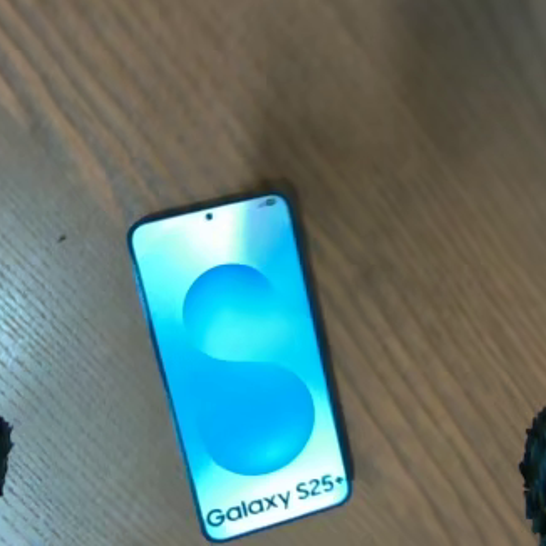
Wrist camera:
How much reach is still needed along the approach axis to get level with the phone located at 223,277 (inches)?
6 inches.
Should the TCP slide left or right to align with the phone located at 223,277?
Left.
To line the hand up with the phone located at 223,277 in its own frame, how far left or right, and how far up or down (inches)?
Left 1 inch, down 2 inches.
